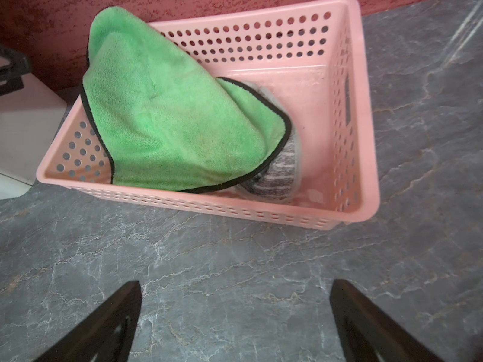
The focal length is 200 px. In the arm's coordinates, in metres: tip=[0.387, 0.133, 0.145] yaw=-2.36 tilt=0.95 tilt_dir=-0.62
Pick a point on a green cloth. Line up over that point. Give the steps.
Green cloth: pixel (189, 131)
Going straight down, the gripper lands at: (262, 292)
Error right in the picture ≈ -0.081 m
Error up in the picture ≈ 0.170 m
Picture right, in the arm's axes = (cos(yaw), sin(yaw)) = (cos(-2.36), sin(-2.36)) = (-0.710, -0.704)
Picture up, in the arm's axes = (-sin(yaw), cos(yaw)) = (0.704, -0.710)
Move = error right × picture right + error up × picture up = -0.081 × (-0.710, -0.704) + 0.170 × (0.704, -0.710) = (0.177, -0.064) m
Target = tip + move = (0.387, 0.133) + (0.177, -0.064) = (0.564, 0.069) m
Distance to move = √(0.177² + (-0.064)²) = 0.188 m
Already lined up (within 0.02 m)? 0.188 ≥ 0.02, so no
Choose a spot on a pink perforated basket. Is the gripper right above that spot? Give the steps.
Pink perforated basket: pixel (295, 48)
Going straight down, the gripper lands at: (262, 292)
Error right in the picture ≈ 0.067 m
Error up in the picture ≈ 0.295 m
Picture right, in the arm's axes = (cos(yaw), sin(yaw)) = (cos(-2.36), sin(-2.36)) = (-0.710, -0.704)
Picture up, in the arm's axes = (-sin(yaw), cos(yaw)) = (0.704, -0.710)
Move = error right × picture right + error up × picture up = 0.067 × (-0.710, -0.704) + 0.295 × (0.704, -0.710) = (0.160, -0.257) m
Target = tip + move = (0.387, 0.133) + (0.160, -0.257) = (0.547, -0.124) m
Distance to move = √(0.160² + (-0.257)²) = 0.303 m
Lined up (within 0.02 m)? 0.303 ≥ 0.02, so no
